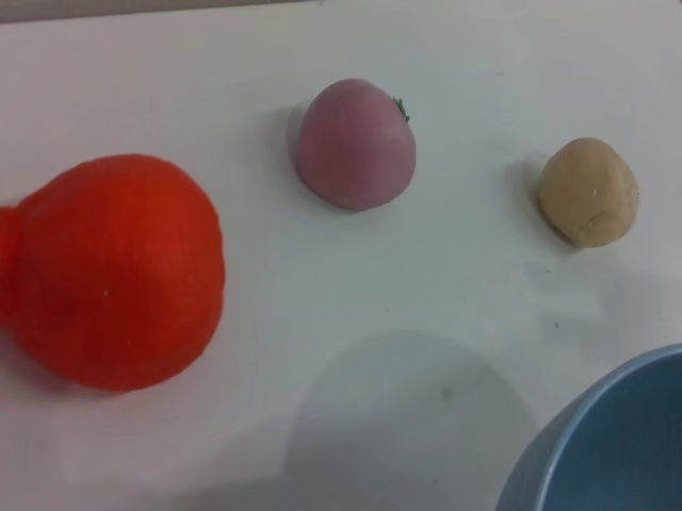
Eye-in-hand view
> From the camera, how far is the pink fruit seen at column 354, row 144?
~0.300 meters
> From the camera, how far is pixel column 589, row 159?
~0.379 meters
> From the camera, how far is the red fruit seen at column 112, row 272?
~0.205 meters
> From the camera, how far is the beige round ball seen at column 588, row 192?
~0.375 meters
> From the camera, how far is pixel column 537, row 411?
~0.328 meters
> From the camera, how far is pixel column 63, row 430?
~0.228 meters
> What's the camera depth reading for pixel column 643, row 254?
~0.431 meters
